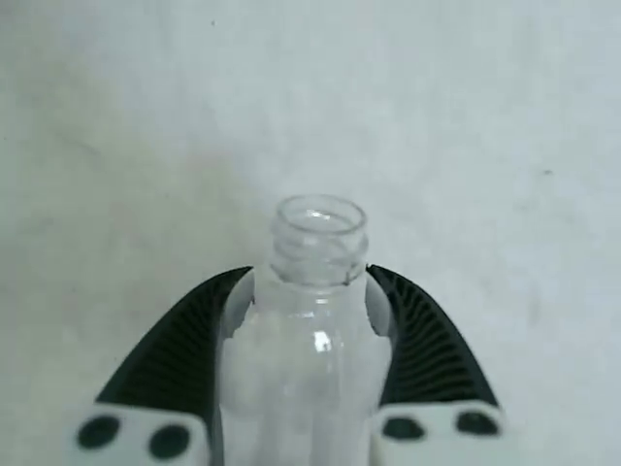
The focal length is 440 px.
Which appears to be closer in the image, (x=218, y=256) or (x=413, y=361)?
(x=413, y=361)

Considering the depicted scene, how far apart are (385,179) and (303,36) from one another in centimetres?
4.9

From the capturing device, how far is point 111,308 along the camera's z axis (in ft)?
0.482

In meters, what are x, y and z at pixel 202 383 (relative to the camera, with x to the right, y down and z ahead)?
(-0.024, 0.031, 0.090)

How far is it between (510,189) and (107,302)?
13.6cm

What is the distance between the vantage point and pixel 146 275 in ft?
0.474

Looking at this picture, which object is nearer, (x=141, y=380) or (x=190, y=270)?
(x=141, y=380)

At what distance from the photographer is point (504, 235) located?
0.463ft

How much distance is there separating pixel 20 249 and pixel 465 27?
155mm

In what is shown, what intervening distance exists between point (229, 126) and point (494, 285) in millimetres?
100

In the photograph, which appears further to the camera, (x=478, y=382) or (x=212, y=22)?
(x=212, y=22)

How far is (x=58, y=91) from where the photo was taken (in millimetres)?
134

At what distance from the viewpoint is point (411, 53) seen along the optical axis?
130mm

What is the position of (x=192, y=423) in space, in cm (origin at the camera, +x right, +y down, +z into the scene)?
(-2.2, 3.3, 7.7)

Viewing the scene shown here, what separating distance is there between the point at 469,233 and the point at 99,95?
12.3 cm

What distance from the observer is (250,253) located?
143 millimetres

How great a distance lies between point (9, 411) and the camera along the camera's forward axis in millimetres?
153

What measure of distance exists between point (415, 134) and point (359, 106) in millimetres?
19

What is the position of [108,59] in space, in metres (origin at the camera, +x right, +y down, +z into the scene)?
(-0.063, -0.052, 0.132)

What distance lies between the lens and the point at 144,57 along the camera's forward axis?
131 mm

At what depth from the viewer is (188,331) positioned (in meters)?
0.104
